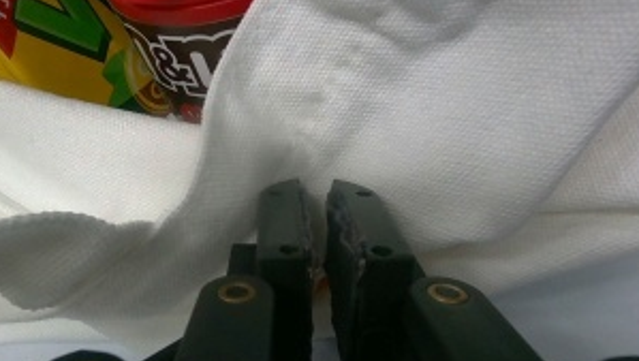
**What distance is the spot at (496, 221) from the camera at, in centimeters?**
Looks like 9.5 cm.

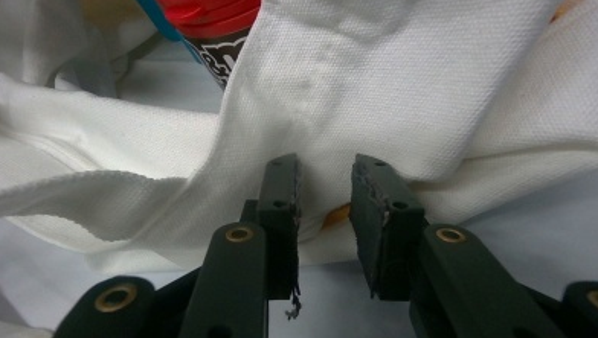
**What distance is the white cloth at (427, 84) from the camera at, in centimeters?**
Looks like 8.3 cm.

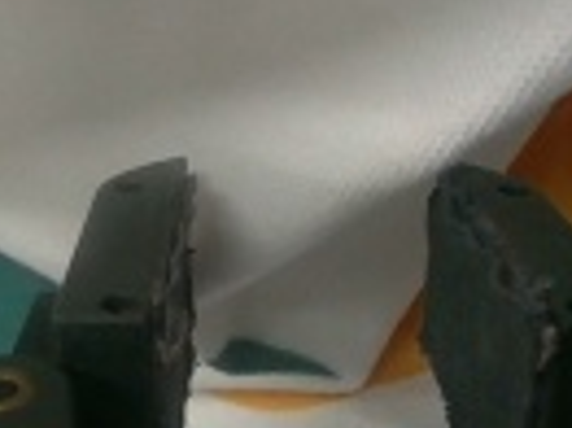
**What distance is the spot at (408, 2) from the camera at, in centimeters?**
Looks like 10.1 cm.

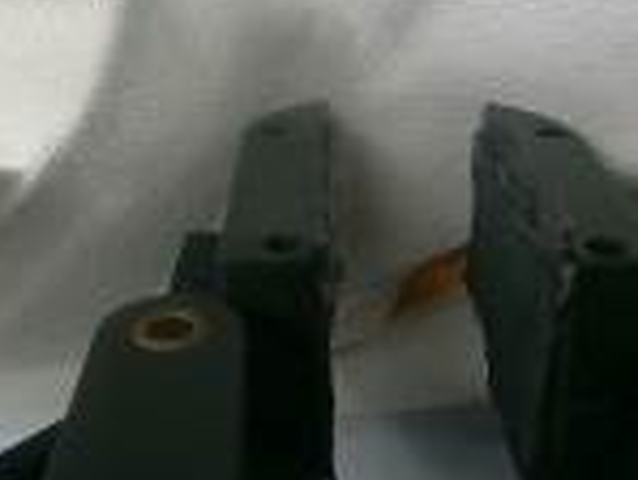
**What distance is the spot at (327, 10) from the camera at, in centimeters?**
Looks like 10.4 cm.

